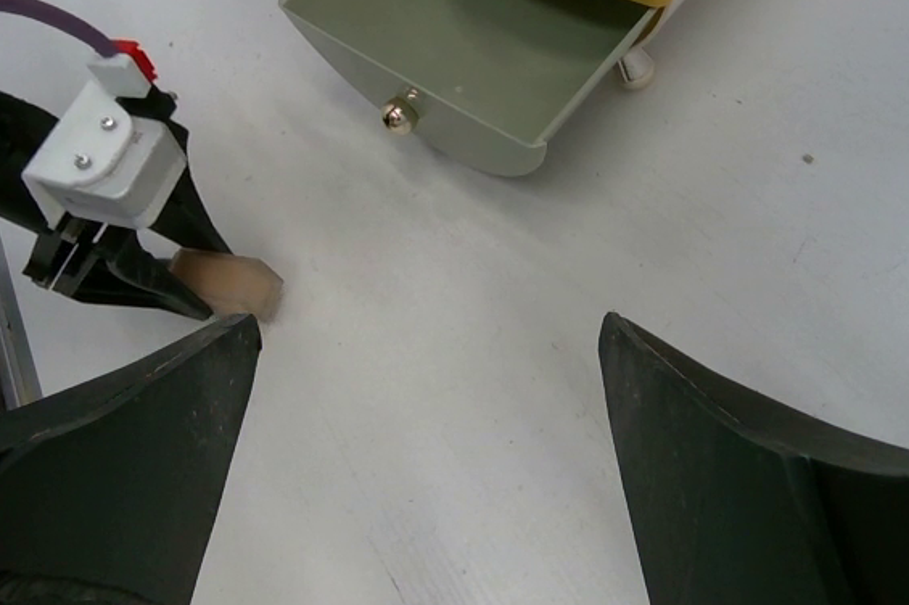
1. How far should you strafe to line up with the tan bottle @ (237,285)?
Maybe 12.9 cm left.
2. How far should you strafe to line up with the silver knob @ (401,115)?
Maybe 2.6 cm left.
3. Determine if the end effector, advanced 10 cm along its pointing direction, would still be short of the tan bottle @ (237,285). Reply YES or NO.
YES.
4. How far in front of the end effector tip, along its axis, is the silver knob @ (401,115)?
The silver knob @ (401,115) is 21.7 cm ahead.
